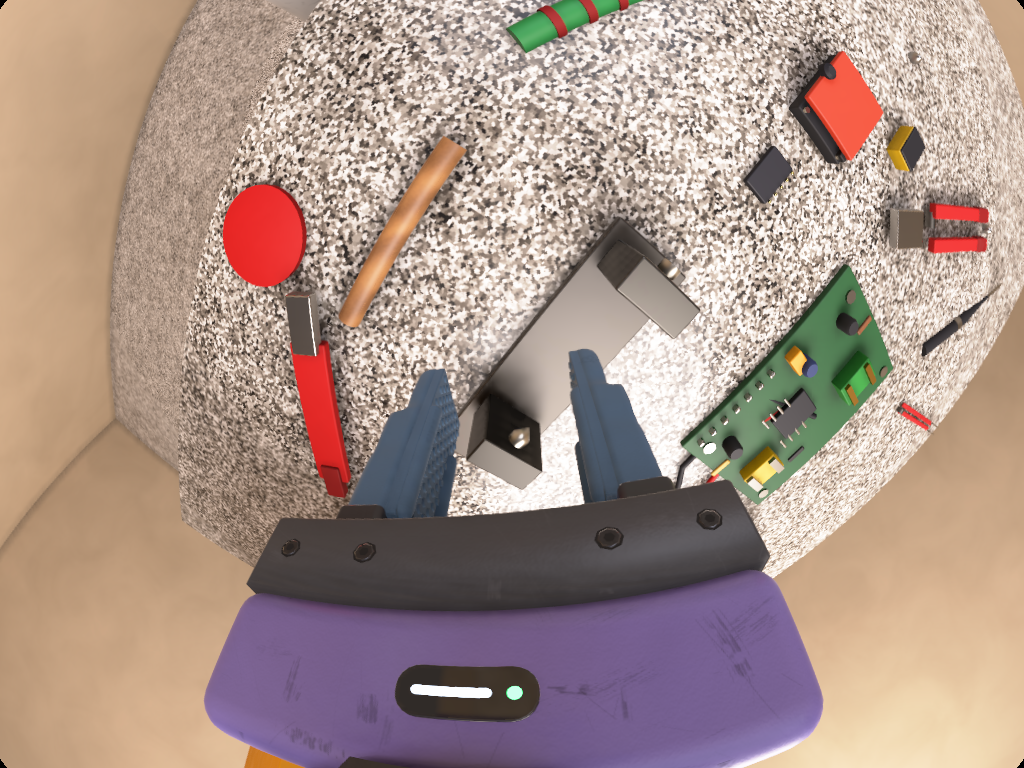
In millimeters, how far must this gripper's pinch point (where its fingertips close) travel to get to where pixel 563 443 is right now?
263

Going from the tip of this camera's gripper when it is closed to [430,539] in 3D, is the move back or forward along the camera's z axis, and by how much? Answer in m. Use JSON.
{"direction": "back", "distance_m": 0.091}

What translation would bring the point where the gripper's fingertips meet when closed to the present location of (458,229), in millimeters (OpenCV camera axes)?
(-44, -129, 142)

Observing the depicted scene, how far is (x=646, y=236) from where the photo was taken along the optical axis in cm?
29.3

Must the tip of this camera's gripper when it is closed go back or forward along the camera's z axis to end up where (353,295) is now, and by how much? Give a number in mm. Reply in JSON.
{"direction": "forward", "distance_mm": 150}

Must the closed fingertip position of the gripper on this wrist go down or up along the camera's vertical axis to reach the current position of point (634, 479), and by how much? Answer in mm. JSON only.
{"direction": "down", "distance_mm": 19}

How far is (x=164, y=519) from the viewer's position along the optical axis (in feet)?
4.281

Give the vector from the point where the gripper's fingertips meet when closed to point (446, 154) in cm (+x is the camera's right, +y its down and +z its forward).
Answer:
(-4.8, -17.2, 9.2)

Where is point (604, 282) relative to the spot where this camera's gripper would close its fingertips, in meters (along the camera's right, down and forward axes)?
(0.077, -0.086, 0.150)

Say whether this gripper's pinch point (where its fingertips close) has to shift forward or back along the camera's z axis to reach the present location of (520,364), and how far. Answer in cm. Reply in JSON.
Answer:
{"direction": "forward", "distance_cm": 19.0}

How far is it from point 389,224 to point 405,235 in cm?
1.6

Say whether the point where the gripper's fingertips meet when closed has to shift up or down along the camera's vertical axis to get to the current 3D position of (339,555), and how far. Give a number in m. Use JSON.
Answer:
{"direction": "down", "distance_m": 0.029}

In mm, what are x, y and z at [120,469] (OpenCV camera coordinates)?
(-2114, 462, 1248)

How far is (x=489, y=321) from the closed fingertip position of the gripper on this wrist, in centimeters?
19.3

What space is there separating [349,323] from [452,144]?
0.175 metres

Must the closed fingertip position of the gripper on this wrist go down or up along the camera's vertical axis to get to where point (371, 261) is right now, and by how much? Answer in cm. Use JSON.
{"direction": "up", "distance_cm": 10.3}

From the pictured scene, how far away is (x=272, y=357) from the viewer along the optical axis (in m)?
0.358

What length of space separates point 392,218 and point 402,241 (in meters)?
0.021

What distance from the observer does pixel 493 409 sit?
0.339 meters

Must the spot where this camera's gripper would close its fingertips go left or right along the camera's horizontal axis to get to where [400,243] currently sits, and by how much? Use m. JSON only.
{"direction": "left", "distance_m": 0.089}
